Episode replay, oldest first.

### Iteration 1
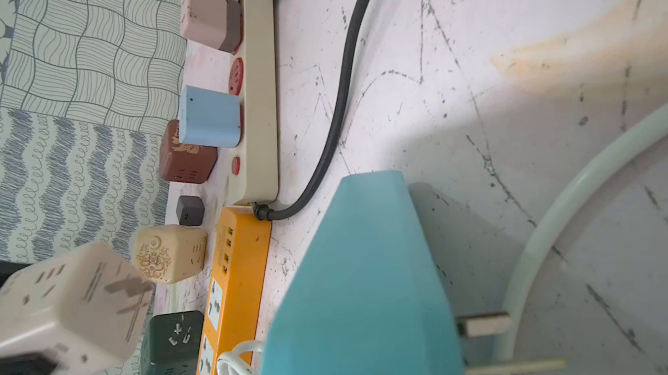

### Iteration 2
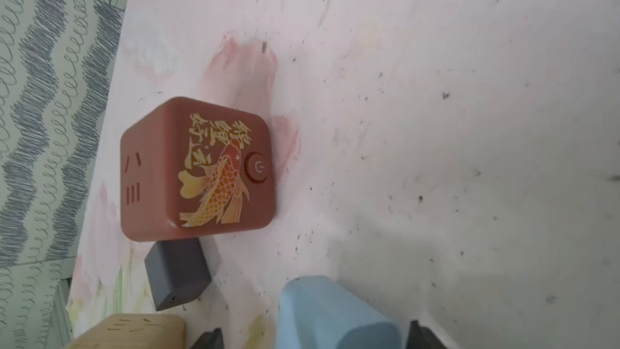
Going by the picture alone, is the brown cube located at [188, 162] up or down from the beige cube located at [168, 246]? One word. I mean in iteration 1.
Up.
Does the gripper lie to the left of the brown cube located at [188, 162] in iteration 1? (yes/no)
No.
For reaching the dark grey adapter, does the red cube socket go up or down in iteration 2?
Down.
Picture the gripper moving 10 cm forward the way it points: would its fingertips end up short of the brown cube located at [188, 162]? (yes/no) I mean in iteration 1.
Yes.
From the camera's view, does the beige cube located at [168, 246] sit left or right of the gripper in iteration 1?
Left.
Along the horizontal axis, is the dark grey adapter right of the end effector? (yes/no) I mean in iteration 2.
No.
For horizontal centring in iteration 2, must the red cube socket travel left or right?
Right.
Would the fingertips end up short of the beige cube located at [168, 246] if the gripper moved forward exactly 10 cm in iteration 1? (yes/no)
Yes.
